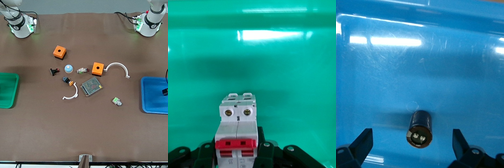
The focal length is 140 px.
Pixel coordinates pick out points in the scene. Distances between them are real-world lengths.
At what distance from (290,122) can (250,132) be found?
0.100 m

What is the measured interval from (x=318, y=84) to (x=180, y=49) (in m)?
0.186

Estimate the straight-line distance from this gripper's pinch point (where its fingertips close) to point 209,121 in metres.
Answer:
0.058

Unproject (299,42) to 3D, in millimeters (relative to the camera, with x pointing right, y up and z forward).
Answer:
(58, 52, 168)

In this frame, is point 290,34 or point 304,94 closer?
point 290,34

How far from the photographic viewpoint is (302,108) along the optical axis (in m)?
0.191

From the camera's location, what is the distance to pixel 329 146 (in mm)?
206

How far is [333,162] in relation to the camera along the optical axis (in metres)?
0.213

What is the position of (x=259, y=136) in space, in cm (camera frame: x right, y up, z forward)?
(0.7, -5.2, 13.3)

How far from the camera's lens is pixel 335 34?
0.165m

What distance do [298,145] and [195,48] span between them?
0.661 feet

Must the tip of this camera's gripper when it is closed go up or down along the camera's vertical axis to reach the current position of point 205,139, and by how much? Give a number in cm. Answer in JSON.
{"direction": "down", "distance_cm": 2.5}

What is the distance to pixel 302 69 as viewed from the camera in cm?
17.7

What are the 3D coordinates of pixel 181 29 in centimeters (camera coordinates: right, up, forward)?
(-8.6, 6.6, 16.2)

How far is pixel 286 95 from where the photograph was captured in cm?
18.6

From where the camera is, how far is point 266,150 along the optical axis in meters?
0.109

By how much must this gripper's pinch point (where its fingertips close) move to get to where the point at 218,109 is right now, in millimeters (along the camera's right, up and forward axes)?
(-33, 24, 28)

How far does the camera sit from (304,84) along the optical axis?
0.182 m

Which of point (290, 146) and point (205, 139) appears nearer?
point (290, 146)

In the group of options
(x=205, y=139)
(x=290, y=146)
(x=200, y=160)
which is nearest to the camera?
(x=200, y=160)

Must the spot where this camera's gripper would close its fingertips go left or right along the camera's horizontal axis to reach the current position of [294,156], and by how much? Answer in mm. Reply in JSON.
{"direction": "right", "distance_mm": 46}

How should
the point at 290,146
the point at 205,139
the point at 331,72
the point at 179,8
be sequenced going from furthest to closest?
the point at 205,139, the point at 331,72, the point at 179,8, the point at 290,146

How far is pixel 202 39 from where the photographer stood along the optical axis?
6.55 inches

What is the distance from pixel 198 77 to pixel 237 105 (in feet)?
0.261

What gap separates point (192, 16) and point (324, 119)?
0.221 meters

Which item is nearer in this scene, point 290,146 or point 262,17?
point 290,146

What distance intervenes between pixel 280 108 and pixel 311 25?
0.112 meters
